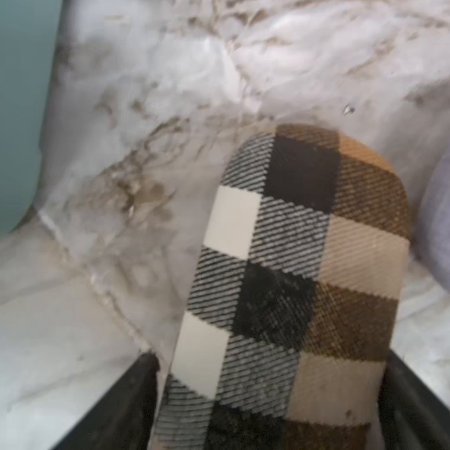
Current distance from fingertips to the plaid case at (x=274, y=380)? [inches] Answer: 1
